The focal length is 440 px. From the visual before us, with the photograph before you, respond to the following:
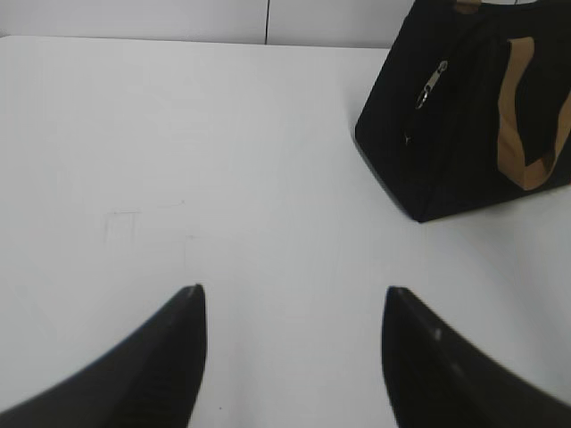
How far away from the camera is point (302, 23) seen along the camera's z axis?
692 mm

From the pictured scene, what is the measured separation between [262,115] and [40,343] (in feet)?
1.188

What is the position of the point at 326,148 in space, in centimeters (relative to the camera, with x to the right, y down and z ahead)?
(5.1, -6.4, 54.9)

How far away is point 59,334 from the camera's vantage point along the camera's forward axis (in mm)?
365

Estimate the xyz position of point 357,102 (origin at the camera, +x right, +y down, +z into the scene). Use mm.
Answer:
(101, -136, 620)

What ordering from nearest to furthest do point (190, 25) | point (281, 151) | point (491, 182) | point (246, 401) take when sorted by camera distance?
point (246, 401), point (491, 182), point (281, 151), point (190, 25)

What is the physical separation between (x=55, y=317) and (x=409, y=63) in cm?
40.5

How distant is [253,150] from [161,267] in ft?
0.621

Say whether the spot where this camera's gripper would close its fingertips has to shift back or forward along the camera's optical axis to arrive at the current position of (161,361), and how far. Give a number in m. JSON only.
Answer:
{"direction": "back", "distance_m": 0.036}

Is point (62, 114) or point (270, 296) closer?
point (270, 296)

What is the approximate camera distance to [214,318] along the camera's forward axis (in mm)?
385

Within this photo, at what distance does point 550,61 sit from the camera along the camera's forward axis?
1.300ft

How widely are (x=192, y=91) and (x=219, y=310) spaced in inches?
13.24

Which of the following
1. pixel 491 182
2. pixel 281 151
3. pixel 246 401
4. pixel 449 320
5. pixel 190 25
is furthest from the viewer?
pixel 190 25

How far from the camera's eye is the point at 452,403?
7.4 centimetres

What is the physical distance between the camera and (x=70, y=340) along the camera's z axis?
1.190 ft

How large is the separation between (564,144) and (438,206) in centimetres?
14.2

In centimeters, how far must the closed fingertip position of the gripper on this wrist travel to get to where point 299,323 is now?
27.9

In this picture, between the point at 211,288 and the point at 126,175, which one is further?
the point at 126,175

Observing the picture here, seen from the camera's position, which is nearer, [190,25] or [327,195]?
[327,195]

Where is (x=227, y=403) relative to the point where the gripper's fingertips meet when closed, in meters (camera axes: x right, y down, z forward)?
(-0.048, 0.121, 0.220)

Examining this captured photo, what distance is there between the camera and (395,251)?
0.450 metres

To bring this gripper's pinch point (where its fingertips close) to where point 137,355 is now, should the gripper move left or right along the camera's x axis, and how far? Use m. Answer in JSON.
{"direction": "left", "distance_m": 0.030}

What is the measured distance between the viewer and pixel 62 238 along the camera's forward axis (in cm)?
42.9

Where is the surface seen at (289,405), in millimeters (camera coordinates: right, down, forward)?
(3, 159, 342)

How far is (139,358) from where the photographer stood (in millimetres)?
81

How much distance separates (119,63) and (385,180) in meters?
0.417
